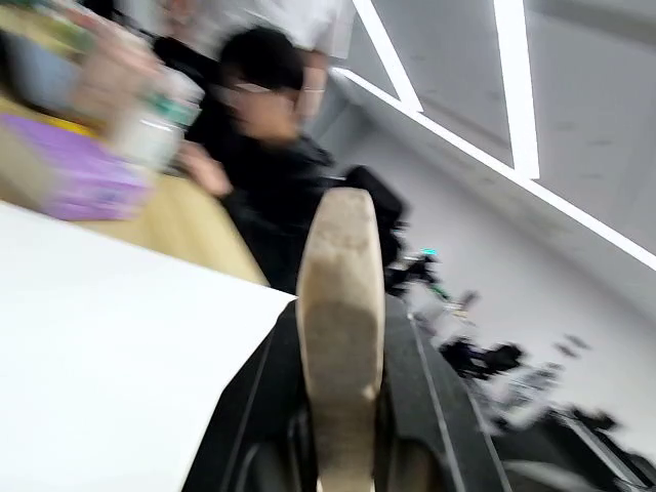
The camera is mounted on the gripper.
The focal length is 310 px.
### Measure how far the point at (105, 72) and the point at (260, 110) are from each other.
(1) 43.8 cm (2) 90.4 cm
(1) 43.8 cm

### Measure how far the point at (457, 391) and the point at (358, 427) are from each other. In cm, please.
2.0 cm.

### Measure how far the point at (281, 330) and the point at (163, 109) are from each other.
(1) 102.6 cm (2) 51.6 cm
(2) 51.6 cm

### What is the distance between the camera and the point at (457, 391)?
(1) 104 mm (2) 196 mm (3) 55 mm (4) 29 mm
(3) 55 mm

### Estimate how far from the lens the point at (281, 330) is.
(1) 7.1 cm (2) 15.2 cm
(1) 7.1 cm

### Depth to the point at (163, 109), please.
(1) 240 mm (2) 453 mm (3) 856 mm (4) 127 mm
(2) 453 mm

